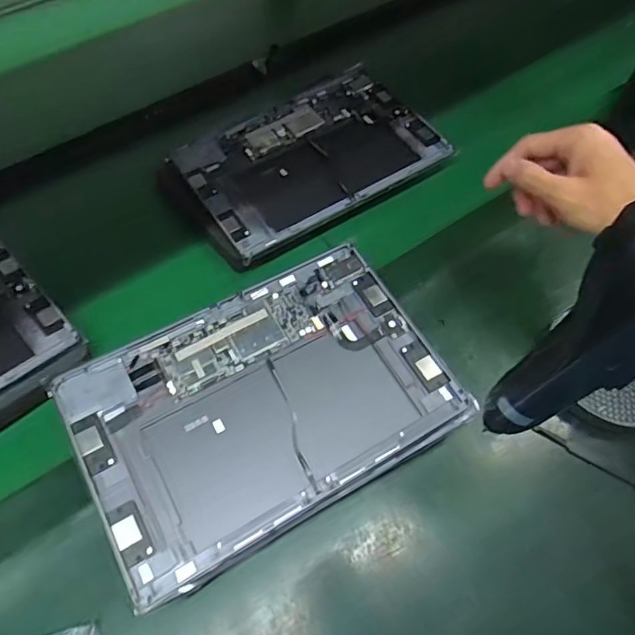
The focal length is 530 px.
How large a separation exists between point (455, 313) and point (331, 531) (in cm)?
22.0

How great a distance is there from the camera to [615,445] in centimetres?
42.6

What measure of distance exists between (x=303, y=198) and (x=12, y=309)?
284 mm

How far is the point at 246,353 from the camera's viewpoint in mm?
396

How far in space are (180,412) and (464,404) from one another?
20.4 centimetres

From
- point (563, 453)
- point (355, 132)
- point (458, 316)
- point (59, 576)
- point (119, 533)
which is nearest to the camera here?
point (119, 533)

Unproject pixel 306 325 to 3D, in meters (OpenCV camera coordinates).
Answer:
(-0.009, 0.006, 0.410)

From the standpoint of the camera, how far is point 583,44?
0.67 metres

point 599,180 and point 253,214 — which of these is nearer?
point 599,180

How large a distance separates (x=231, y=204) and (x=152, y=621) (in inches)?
14.07

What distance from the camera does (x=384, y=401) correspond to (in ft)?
1.27

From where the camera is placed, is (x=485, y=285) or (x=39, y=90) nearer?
(x=485, y=285)

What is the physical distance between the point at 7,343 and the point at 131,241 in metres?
0.15

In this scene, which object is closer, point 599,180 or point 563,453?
point 599,180

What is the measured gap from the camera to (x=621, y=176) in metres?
0.37

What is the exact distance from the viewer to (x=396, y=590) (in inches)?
14.76

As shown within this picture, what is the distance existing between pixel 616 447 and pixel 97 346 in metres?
0.45

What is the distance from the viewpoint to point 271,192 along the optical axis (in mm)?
533

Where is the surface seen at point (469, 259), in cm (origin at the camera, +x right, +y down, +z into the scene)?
(17.0, -6.5, 59.1)

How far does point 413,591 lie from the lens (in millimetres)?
376

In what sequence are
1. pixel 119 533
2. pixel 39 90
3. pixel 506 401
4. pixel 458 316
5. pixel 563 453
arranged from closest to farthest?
pixel 506 401, pixel 119 533, pixel 563 453, pixel 458 316, pixel 39 90

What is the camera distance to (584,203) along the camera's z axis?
0.40 m

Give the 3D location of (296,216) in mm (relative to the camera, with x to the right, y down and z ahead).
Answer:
(-21, -98, 514)
